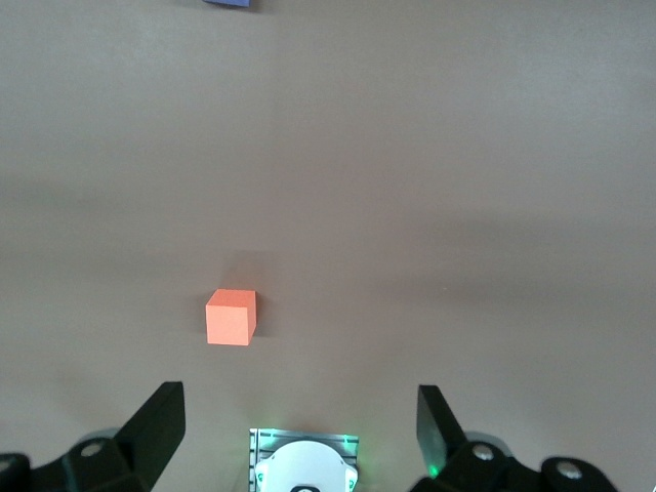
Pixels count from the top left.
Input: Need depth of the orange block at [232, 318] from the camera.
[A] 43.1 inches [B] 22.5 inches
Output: [B]
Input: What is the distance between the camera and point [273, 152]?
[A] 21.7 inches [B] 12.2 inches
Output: [A]
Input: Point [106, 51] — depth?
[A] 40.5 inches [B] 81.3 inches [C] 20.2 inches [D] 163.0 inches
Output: [C]
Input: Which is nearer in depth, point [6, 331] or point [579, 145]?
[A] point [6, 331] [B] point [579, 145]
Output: [B]
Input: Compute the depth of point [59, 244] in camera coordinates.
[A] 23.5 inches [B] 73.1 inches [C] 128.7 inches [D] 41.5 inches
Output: [A]
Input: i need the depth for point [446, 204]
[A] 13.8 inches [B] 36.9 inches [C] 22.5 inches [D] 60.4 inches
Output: [C]
